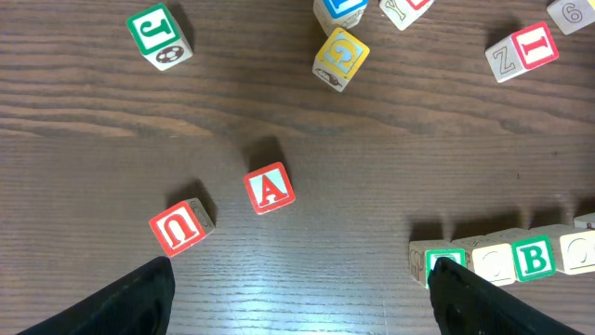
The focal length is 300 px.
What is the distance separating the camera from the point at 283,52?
24.9 centimetres

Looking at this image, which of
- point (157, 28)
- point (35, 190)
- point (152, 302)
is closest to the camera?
point (152, 302)

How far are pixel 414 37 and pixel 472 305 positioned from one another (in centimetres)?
23.7

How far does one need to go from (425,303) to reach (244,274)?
0.151 metres

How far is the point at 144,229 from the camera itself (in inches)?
9.46

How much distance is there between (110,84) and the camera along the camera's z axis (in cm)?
24.3

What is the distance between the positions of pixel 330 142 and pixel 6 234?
267mm

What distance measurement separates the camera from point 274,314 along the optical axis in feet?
0.795

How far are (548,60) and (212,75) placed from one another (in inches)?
10.22

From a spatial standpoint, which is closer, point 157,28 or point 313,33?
point 157,28

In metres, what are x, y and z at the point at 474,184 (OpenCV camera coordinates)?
(0.147, 0.014, 0.252)

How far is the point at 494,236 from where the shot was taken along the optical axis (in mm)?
239

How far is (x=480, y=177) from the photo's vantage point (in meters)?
0.252

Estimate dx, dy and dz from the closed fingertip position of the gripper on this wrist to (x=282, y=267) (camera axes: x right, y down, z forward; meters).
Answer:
(-0.013, 0.046, 0.149)

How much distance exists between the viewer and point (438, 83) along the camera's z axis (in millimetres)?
253

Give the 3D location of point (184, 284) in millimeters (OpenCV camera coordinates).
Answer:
(-92, 93, 240)

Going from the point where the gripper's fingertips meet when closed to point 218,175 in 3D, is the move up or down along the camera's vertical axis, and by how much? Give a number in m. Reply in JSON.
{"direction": "up", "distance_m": 0.028}

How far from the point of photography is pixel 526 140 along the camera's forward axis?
0.836 feet

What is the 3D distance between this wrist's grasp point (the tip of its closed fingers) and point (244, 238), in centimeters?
15.6

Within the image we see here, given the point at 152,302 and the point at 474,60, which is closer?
the point at 152,302

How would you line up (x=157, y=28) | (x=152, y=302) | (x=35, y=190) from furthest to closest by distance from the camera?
(x=35, y=190)
(x=157, y=28)
(x=152, y=302)

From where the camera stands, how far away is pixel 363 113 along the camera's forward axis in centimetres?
25.0

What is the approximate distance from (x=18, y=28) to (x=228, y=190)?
21.4 centimetres

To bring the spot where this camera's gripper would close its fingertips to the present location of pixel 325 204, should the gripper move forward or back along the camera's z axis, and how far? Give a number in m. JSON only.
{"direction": "forward", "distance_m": 0.151}

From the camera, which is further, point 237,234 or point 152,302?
point 237,234

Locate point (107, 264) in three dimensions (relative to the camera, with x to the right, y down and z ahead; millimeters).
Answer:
(-153, 77, 238)

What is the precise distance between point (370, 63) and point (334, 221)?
0.134 metres
